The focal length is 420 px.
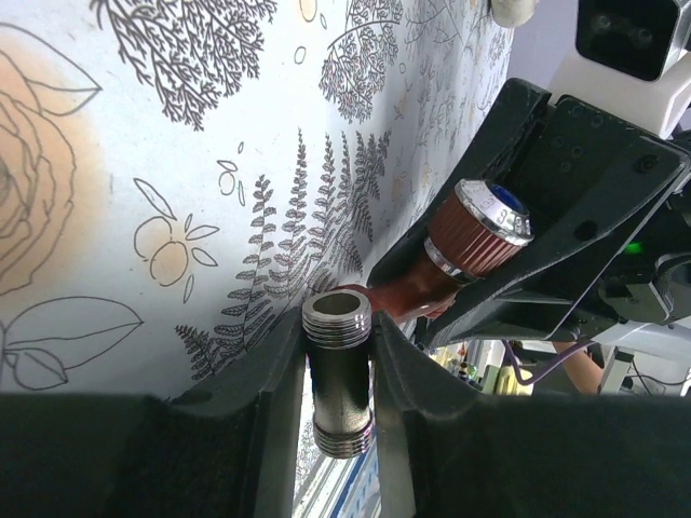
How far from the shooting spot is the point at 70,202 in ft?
0.226

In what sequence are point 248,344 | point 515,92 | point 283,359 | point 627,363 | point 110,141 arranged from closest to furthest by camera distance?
point 110,141, point 283,359, point 248,344, point 515,92, point 627,363

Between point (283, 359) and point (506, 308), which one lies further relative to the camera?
point (506, 308)

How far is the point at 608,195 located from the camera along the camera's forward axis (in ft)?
0.548

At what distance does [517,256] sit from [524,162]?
56mm

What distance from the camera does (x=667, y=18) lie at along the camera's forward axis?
156 millimetres

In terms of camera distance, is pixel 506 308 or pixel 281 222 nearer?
pixel 281 222

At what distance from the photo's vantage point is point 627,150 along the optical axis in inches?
6.52

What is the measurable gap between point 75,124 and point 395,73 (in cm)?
15.0

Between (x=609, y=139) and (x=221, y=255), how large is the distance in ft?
0.552

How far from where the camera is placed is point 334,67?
0.447 ft

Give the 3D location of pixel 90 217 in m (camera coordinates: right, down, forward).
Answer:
(-0.045, -0.008, 0.072)

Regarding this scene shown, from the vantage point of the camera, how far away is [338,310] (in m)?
0.125

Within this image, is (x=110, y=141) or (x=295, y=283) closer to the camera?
(x=110, y=141)

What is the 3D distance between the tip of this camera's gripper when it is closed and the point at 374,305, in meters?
0.023

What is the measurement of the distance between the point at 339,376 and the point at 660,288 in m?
0.248

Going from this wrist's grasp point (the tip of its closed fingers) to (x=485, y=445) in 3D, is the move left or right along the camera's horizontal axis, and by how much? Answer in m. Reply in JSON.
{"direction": "right", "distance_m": 0.016}

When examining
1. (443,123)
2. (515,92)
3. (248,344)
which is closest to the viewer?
(248,344)

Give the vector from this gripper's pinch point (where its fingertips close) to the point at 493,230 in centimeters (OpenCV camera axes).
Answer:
(5.9, -3.2, 1.1)

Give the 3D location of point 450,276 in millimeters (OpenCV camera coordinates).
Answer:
(44, 5, 180)

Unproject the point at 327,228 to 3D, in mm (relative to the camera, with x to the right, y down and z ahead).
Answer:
(-8, -14, 160)

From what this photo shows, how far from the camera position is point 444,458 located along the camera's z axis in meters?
0.050

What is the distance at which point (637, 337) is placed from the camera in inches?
13.52

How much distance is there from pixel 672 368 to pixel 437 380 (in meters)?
0.964

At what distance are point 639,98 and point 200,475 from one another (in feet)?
0.710

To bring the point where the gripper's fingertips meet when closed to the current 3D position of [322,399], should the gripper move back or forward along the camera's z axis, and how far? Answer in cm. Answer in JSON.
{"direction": "back", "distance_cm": 2.3}

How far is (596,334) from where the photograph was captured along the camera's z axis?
35.0cm
